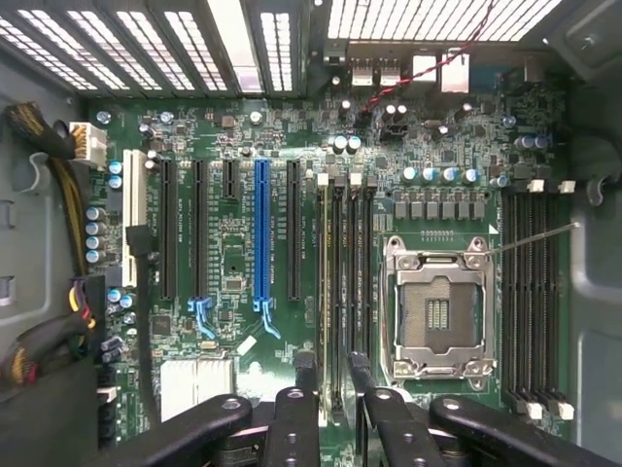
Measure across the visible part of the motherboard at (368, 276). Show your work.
Actual size: about 30.7 cm
Edges: (107, 286), (567, 270)
Size in the image = sqrt((567 - 107)^2 + (286 - 270)^2) = 460 px
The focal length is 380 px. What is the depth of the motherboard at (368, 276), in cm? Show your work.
Distance = focal length * actual size / size in the image = 380 * 30.7 / 460 = 25.4 cm
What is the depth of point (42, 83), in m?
0.216
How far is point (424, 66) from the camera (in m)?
0.229
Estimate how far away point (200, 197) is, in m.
0.244
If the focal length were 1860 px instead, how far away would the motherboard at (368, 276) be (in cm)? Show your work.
Distance = focal length * actual size / size in the image = 1860 * 30.7 / 460 = 124.1 cm
